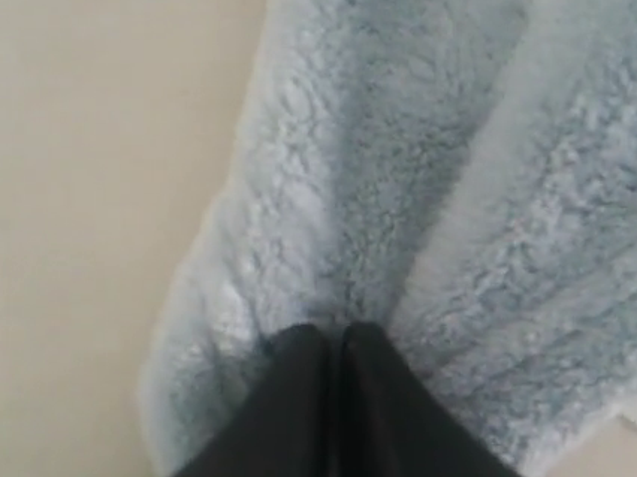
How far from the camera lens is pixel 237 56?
0.123 m

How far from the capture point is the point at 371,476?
82 mm

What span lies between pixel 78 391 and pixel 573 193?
0.088 metres

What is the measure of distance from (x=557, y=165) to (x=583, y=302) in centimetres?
2.4

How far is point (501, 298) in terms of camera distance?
125mm

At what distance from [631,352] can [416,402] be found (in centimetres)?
5.1

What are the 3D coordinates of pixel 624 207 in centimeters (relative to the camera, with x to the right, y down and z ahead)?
(5.3, -0.5, 12.7)

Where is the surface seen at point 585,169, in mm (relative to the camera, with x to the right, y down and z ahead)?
(46, -12, 126)

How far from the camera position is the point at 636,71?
0.416ft

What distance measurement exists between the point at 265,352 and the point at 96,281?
0.030 metres

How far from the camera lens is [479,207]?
12.6cm

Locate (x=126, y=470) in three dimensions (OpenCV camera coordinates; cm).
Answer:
(-3.0, 3.7, 11.9)

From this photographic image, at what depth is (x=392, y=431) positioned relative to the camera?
0.275ft

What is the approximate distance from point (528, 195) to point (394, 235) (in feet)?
0.079

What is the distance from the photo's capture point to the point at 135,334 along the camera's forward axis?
0.393 ft

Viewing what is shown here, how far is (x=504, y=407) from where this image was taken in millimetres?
122

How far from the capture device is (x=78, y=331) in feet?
0.390
